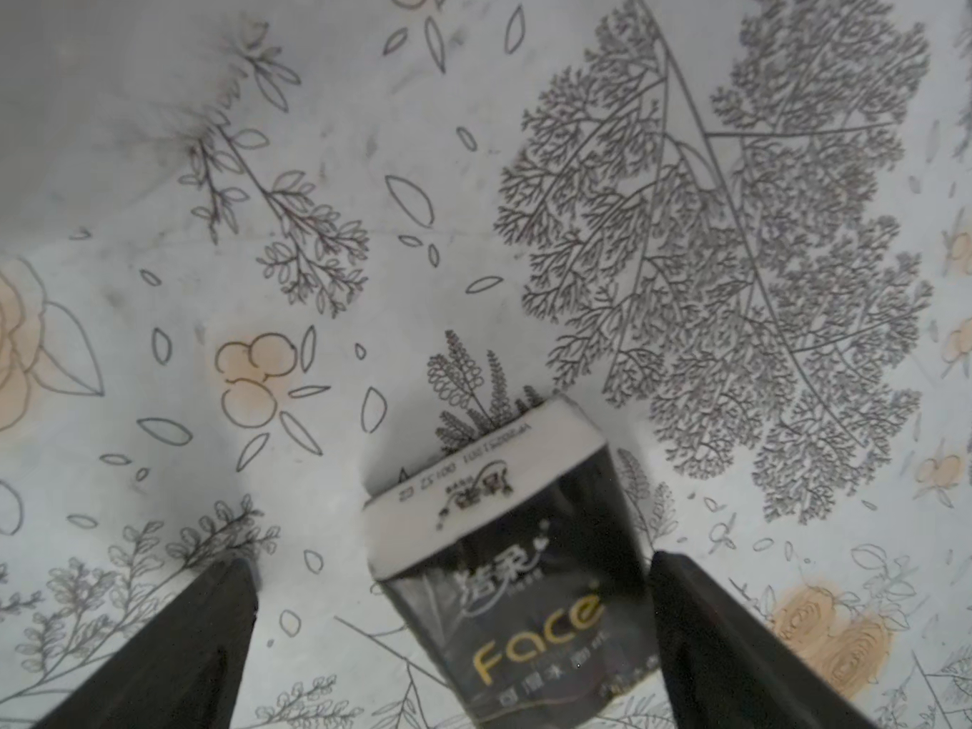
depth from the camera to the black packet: 8.5 cm.
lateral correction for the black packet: Right.
